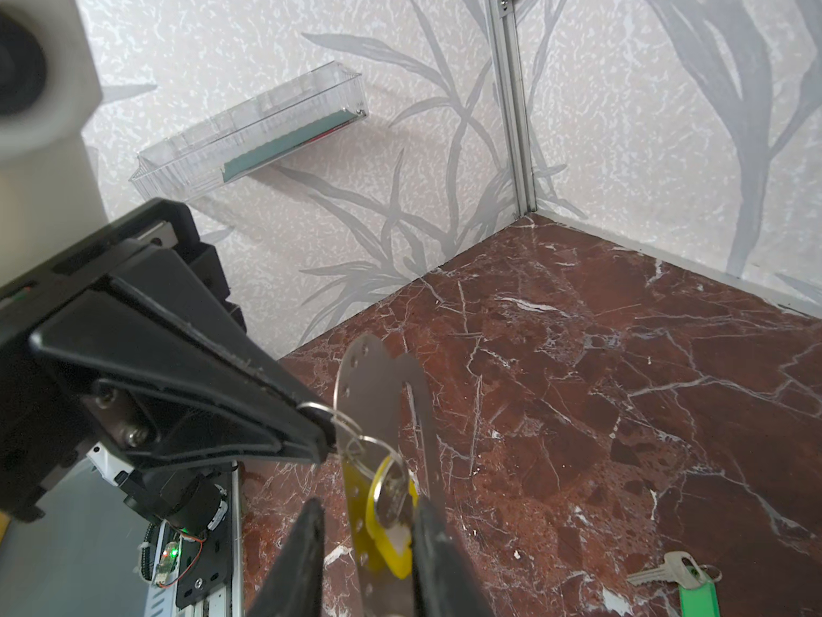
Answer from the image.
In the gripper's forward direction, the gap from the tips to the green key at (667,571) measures 11.0 centimeters.
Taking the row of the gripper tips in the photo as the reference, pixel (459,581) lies below it.
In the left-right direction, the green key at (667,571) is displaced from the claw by 25.4 centimeters right.
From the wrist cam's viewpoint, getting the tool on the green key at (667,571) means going down.
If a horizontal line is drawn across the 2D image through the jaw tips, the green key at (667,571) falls below it.
